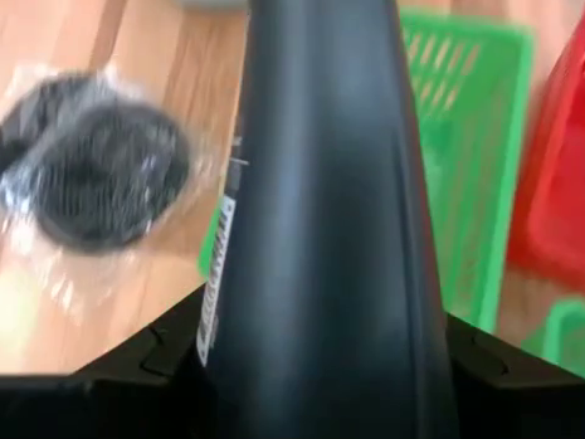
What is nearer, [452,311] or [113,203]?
[452,311]

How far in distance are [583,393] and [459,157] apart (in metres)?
0.193

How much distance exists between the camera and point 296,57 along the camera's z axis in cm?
6.0

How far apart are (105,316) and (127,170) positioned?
82 mm

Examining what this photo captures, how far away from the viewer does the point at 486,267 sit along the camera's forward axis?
0.161m

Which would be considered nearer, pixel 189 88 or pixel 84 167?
pixel 84 167

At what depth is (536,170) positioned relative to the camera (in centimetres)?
18.9

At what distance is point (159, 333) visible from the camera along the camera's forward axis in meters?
0.071

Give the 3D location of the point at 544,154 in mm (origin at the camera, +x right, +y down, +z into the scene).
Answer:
(108, -28, 184)

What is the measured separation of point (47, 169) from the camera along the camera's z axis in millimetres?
225

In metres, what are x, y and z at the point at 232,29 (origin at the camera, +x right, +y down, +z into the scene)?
(-0.041, -0.128, 0.273)

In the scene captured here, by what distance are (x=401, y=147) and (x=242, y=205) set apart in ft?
0.080

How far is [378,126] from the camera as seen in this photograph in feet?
0.194

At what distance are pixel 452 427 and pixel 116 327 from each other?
0.192 m

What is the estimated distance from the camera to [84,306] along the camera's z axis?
214 mm

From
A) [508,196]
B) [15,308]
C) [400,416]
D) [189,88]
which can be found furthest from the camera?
[189,88]

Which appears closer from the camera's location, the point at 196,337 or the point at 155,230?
the point at 196,337

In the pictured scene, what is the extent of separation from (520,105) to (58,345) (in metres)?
0.252

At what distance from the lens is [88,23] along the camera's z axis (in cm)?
27.8

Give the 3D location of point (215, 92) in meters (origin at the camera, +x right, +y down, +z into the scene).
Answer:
(-0.049, -0.081, 0.257)

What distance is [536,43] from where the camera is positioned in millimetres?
262

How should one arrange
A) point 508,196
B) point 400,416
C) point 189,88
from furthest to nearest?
point 189,88 → point 508,196 → point 400,416

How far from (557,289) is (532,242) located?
66 mm
